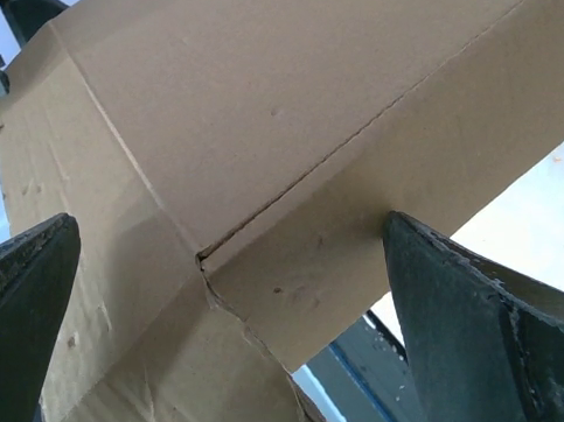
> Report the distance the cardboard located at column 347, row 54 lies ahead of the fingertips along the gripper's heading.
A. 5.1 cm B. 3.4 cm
B.
